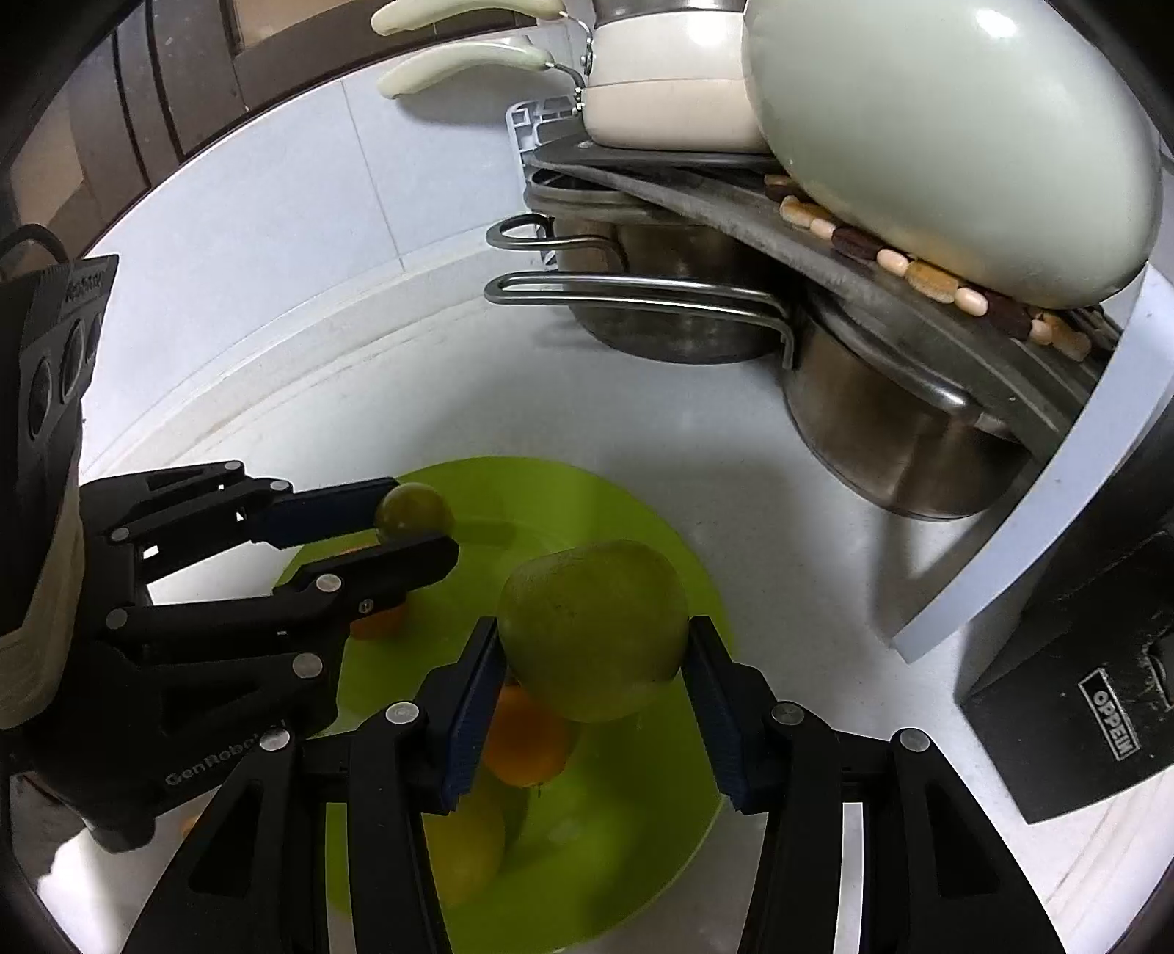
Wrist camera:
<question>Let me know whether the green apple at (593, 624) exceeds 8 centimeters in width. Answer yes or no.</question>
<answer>No</answer>
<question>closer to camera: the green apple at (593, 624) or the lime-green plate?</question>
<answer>The green apple</answer>
